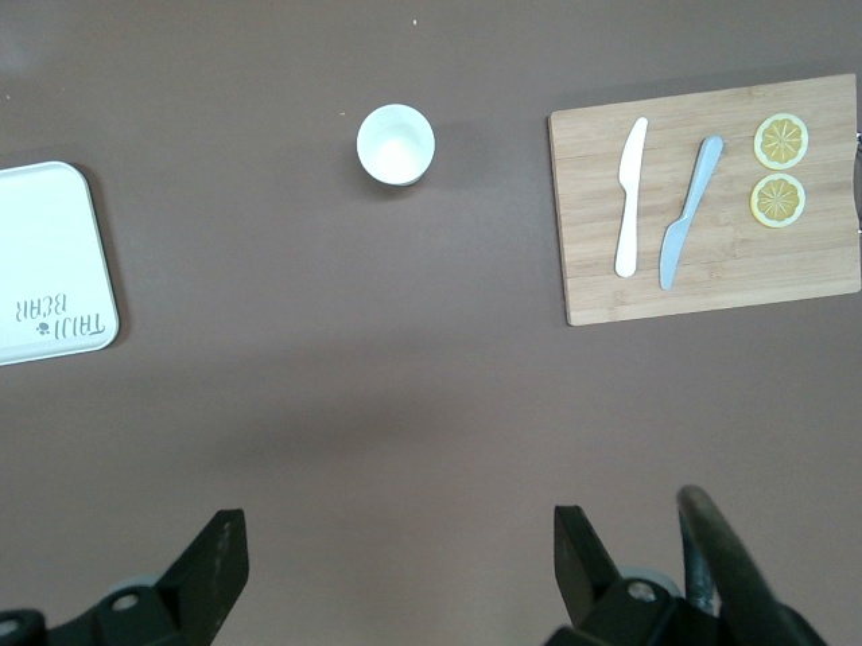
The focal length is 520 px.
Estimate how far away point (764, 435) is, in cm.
61.4
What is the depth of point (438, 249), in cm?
60.0
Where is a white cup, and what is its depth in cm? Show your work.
Location: (396, 137)
Edges: (395, 104), (395, 185)
Size in pixels = 185 − 104 = 81 px
Actual size ≈ 8.6 cm
Depth = focal length × actual size / size in pixels = 520 × 8.6 / 81 = 55.2 cm
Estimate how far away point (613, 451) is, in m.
0.62
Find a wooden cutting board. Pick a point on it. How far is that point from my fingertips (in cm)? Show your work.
Where the fingertips would meet: pixel (400, 514), depth ≈ 16.4 cm
Wooden cutting board: pixel (737, 263), depth ≈ 58.2 cm
Ahead = object depth − fingertip depth = 58.2 − 16.4 = 41.8 cm
Right of the fingertips ≈ 35.2 cm
Down from the fingertips ≈ -13.0 cm
Total distance = √(ahead² + right² + down²) = √(41.8² + 35.2² + (-13.0)²) = 56.2 cm
